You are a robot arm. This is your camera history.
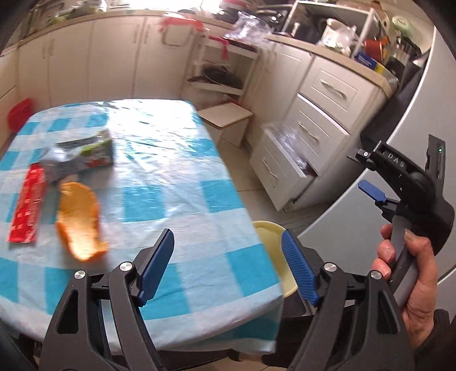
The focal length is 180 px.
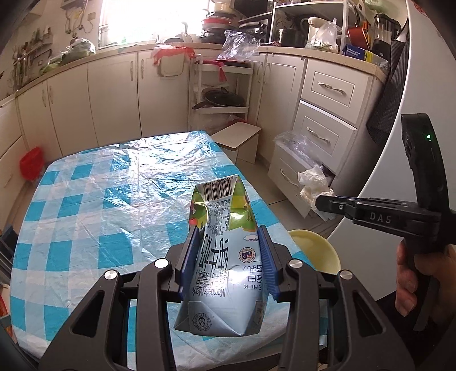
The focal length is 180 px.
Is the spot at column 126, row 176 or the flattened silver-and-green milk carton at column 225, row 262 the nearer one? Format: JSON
{"value": "flattened silver-and-green milk carton at column 225, row 262"}
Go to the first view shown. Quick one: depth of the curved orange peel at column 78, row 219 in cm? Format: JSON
{"value_cm": 14.2}
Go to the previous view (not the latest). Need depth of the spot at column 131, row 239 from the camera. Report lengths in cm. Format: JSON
{"value_cm": 16.6}
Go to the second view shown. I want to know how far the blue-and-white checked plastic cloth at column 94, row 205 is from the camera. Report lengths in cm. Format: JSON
{"value_cm": 24.3}
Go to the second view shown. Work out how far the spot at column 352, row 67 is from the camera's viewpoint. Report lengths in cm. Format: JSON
{"value_cm": 40.6}
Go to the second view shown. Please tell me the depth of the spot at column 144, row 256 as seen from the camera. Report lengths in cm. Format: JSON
{"value_cm": 19.3}
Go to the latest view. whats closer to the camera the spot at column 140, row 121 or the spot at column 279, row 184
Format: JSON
{"value": "spot at column 279, row 184"}
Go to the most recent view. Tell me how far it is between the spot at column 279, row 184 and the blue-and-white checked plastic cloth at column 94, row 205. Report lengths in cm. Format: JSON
{"value_cm": 79.2}
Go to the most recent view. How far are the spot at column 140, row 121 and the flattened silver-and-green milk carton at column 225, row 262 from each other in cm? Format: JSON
{"value_cm": 128.3}
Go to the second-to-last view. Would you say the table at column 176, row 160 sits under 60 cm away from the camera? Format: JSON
{"value": true}
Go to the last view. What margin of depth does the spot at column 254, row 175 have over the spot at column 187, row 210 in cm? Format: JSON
{"value_cm": 81.0}
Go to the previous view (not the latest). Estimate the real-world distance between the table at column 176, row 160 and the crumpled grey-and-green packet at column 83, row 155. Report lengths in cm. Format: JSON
{"value_cm": 15.0}
